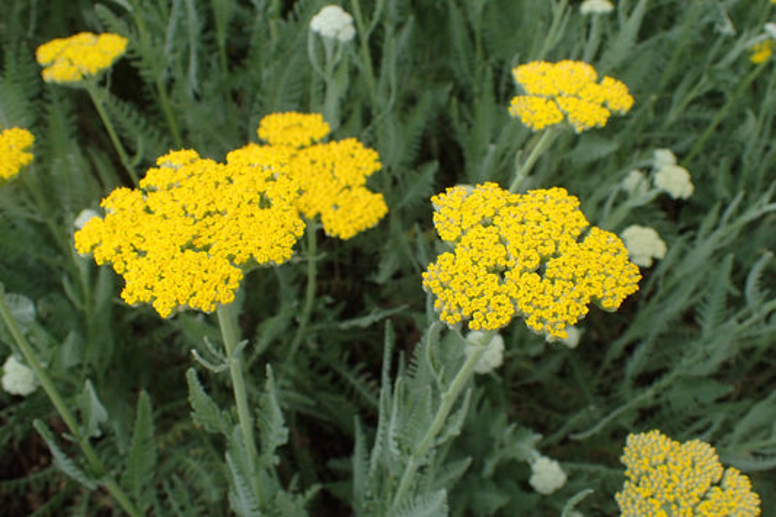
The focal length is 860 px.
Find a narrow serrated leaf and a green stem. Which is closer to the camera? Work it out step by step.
Narrow serrated leaf: at (141, 447), depth ≈ 36.2 cm
Green stem: at (239, 389), depth ≈ 30.5 cm
Comparison: 30.5 < 36.2
Closer: green stem
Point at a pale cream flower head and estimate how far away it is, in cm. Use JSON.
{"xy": [642, 245], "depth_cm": 44.0}
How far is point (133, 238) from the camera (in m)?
0.289
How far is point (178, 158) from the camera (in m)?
0.315
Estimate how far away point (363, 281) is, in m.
0.535
